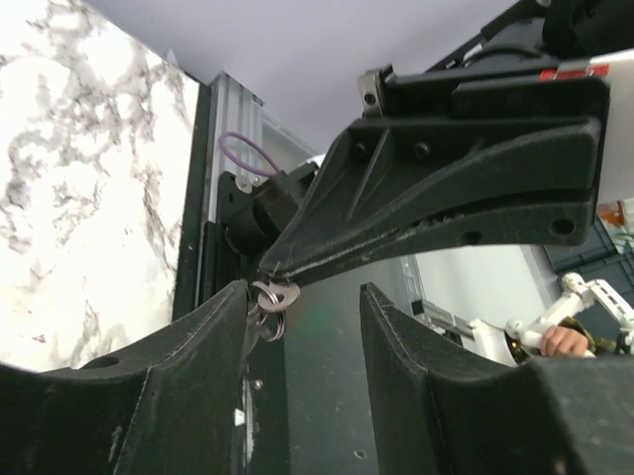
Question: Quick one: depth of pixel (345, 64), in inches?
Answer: 25.3 in

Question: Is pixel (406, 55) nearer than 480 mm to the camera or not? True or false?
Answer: false

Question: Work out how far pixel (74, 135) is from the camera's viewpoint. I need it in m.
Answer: 0.394 m

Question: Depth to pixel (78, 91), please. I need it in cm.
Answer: 41.8 cm

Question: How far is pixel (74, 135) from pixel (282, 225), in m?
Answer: 0.232 m

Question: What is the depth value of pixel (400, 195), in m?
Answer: 0.141 m

